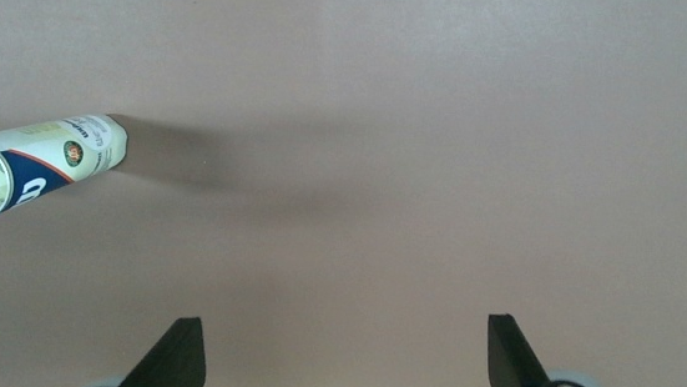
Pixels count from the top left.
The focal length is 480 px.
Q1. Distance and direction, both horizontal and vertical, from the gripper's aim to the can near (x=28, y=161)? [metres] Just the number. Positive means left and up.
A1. 0.313, 0.014

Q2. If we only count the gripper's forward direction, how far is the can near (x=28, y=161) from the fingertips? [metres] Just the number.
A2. 0.289

